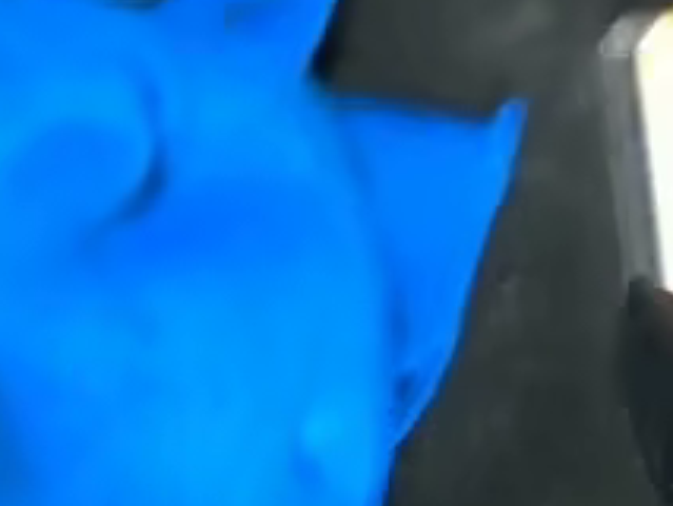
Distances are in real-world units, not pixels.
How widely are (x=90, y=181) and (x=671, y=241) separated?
13.1 cm

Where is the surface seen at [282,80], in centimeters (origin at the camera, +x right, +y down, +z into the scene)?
(-1.0, -2.9, 18.2)

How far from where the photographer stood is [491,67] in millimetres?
229

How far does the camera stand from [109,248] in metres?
0.154

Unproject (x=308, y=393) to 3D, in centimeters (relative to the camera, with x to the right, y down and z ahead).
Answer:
(-0.6, 2.5, 18.3)

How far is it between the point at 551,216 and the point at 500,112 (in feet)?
0.088

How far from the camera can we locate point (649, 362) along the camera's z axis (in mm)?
119

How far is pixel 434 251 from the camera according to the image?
0.222 meters

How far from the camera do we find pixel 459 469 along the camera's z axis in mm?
243

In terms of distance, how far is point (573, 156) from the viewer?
0.237 meters

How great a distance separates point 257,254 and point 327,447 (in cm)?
4.6

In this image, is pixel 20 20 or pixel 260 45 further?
pixel 260 45

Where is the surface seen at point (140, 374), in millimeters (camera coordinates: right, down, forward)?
(-31, 19, 157)

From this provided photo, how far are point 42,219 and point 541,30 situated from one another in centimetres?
12.5

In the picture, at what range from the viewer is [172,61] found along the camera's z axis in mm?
167

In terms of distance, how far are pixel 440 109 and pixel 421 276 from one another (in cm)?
3.6

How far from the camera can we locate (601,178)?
0.240m

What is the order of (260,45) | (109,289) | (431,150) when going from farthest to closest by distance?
(431,150) → (260,45) → (109,289)

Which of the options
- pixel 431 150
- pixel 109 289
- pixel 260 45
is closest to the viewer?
pixel 109 289

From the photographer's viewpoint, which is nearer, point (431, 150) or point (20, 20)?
point (20, 20)

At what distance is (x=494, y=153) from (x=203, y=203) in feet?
0.256

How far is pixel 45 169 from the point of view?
14.9 cm

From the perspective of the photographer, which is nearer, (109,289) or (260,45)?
(109,289)
